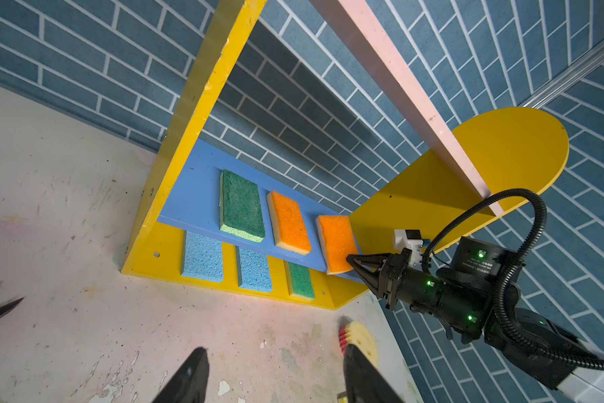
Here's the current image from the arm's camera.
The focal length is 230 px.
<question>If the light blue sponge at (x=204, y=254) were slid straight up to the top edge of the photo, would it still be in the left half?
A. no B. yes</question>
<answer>B.</answer>
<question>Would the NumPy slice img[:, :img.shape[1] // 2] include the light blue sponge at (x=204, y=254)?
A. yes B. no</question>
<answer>A.</answer>
